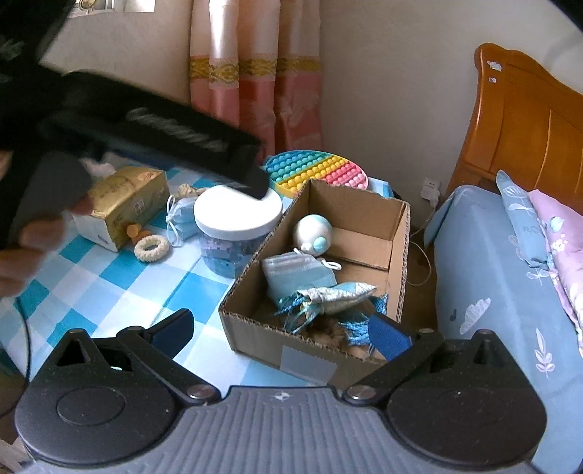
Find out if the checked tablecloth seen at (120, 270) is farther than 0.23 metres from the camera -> yep
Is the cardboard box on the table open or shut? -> The cardboard box is open at the top.
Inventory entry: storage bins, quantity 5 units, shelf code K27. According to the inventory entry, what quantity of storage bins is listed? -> 5 units
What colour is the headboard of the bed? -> The headboard is orange-brown.
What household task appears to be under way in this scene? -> Sorting small items on a table
